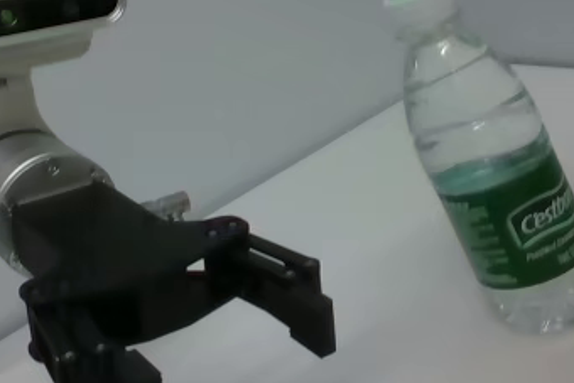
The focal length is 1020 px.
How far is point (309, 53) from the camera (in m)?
0.927
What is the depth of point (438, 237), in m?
0.654
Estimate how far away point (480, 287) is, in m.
0.568
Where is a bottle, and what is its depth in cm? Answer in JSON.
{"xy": [481, 145], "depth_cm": 47.4}
